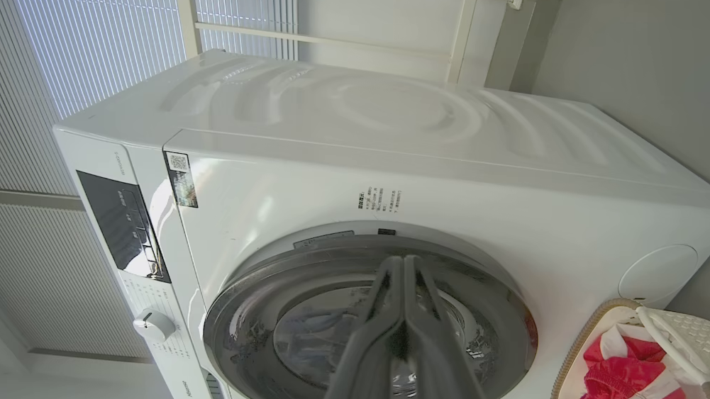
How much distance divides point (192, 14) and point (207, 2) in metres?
0.085

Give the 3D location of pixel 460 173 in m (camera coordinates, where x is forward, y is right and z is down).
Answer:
(0.385, 0.120, -0.029)

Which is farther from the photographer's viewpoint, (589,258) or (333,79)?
(333,79)

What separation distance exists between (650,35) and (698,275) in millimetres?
417

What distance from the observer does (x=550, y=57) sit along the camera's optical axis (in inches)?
35.43

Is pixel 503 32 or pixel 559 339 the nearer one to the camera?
pixel 559 339

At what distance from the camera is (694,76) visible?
1.508 feet

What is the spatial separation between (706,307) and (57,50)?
181.5 centimetres

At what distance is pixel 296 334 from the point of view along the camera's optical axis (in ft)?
1.762

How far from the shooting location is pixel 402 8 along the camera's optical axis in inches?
42.15

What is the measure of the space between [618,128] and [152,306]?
809 millimetres

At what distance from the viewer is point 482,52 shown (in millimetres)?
1109

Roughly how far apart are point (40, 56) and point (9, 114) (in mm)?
309

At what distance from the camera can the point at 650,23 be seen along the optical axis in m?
0.554

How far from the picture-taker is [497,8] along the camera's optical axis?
3.385 ft

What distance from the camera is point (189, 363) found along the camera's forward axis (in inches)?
23.77

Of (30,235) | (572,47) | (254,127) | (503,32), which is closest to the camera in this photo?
(254,127)

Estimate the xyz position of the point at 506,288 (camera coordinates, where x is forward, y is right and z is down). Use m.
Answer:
(0.405, 0.185, 0.109)

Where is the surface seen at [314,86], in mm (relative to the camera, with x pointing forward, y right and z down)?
(578, -64, -184)

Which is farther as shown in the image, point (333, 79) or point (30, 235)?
point (30, 235)

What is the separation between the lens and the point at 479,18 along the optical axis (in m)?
1.053

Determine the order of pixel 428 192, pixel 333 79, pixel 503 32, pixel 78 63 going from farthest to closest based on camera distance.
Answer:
pixel 78 63 > pixel 503 32 > pixel 333 79 > pixel 428 192

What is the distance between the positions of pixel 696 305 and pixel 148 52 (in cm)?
154.8
